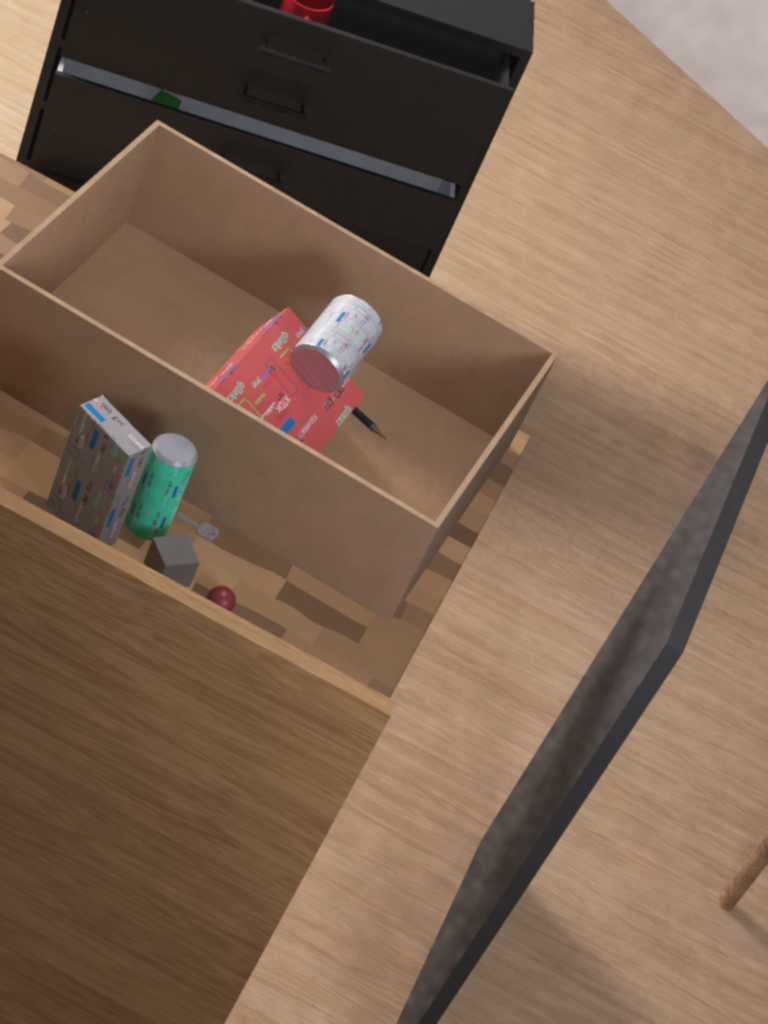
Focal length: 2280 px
how far away is the cube at pixel (173, 558) from the ball at pixel (222, 597)
Answer: 0.07 m
Is the cube at pixel (173, 558) nearer than 1 m to the camera or not?
Answer: No
Depth reading at the ball at pixel (222, 597)?
Answer: 2.60 m
